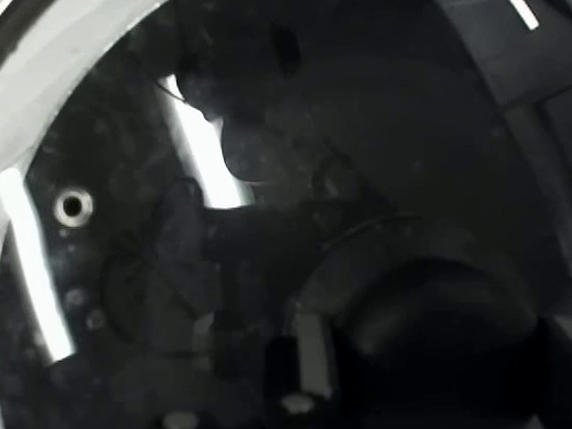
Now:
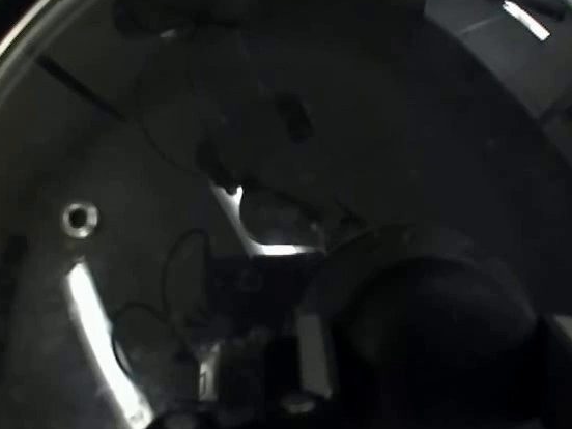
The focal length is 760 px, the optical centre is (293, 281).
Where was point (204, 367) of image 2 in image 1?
hidden
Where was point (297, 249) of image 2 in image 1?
hidden
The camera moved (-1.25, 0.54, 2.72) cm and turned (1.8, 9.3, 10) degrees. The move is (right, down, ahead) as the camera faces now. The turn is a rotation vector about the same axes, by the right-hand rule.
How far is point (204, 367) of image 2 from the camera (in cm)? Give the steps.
In image 1: hidden, so can't triangulate
Depth ~ 20.6 cm
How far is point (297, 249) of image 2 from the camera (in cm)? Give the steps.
In image 1: hidden, so can't triangulate
Depth ~ 20.8 cm
